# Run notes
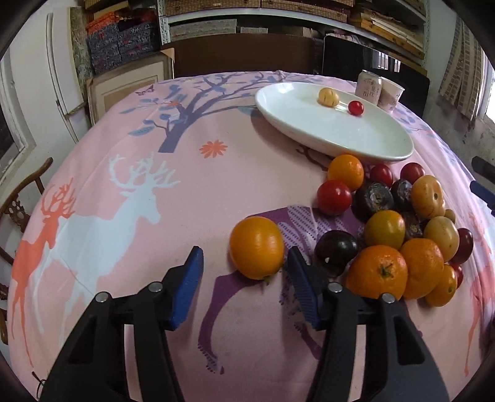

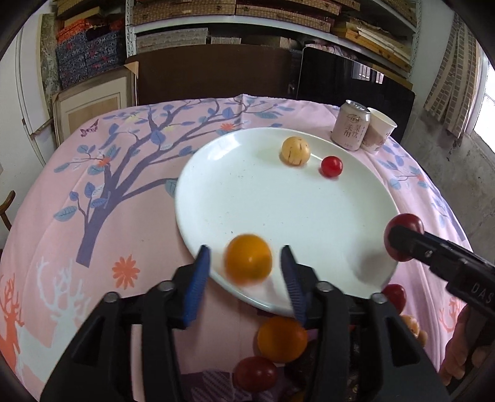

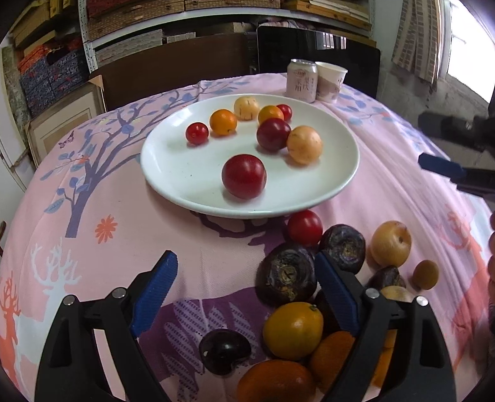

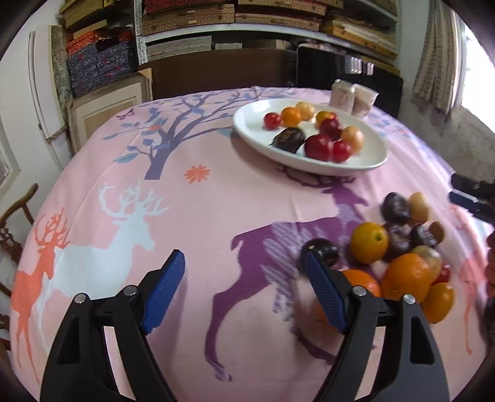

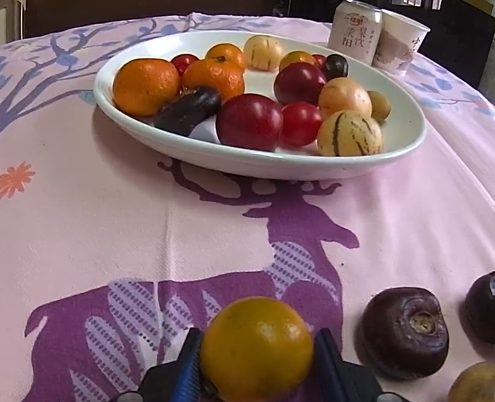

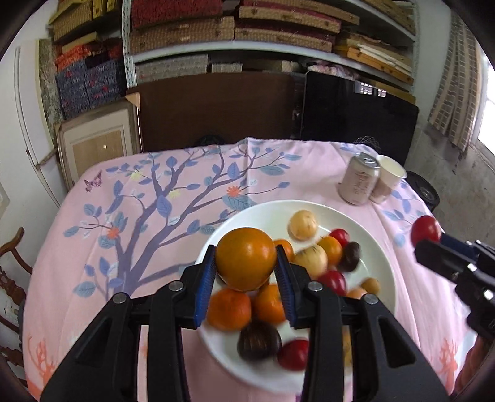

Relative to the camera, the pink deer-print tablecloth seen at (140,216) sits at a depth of 28.7 centimeters.
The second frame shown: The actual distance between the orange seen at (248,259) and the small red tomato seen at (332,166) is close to 18.8 centimeters.
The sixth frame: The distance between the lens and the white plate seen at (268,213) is 27.2 centimeters.
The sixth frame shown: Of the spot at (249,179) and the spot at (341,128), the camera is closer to the spot at (249,179).
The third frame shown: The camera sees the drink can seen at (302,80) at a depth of 32.2 centimeters.
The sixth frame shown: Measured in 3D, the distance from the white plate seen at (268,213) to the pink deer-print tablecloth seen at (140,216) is 21.3 centimeters.
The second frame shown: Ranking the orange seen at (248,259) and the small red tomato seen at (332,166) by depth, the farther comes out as the small red tomato.
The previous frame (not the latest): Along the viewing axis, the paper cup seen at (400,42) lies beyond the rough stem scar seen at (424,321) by 26.9 centimeters.
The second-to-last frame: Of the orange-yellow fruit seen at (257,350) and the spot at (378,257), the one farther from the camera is the spot at (378,257).
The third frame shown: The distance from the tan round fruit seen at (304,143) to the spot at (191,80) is 97.6 centimeters.
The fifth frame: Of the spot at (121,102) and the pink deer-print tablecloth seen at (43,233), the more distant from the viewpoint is the spot at (121,102).
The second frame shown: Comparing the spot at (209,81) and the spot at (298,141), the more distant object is the spot at (209,81).
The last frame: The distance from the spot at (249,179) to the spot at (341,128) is 87.5 centimeters.
